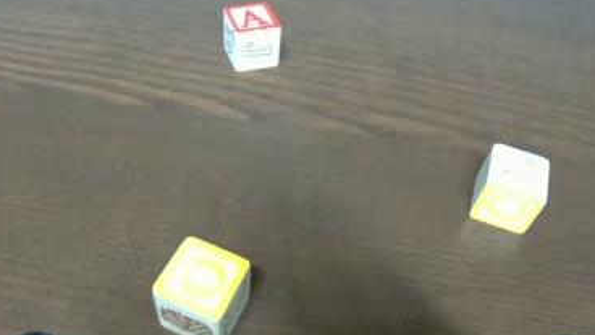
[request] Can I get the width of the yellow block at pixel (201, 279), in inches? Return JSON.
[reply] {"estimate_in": 1.2}
